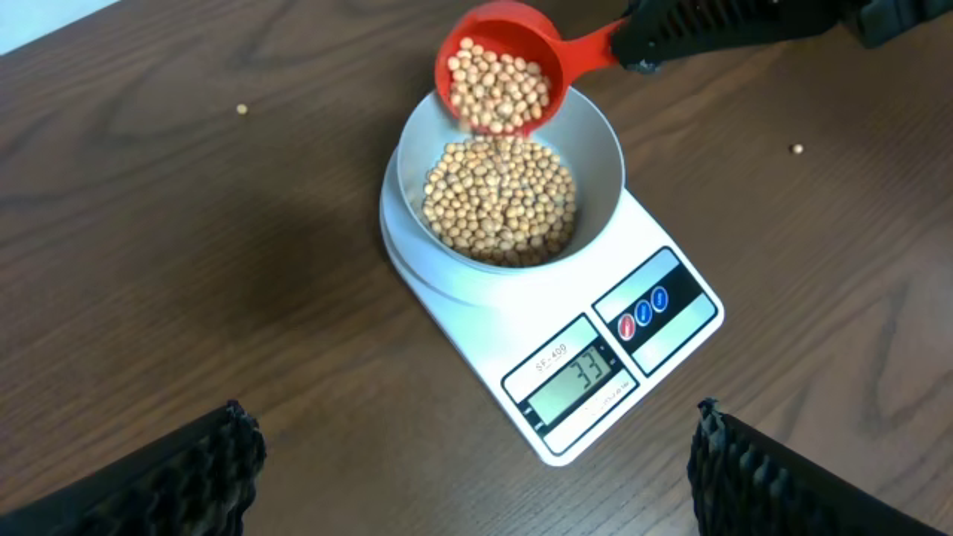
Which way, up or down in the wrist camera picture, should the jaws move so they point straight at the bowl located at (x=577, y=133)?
up
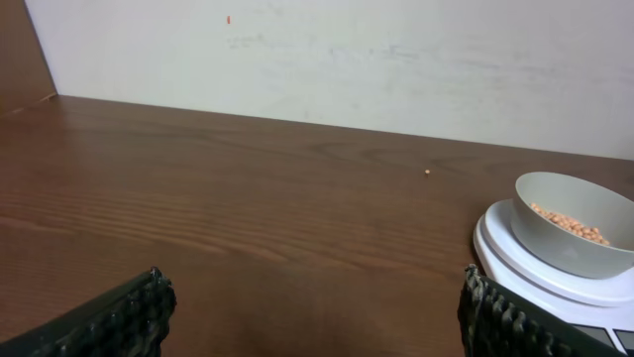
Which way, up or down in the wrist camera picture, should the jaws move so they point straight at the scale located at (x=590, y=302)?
down
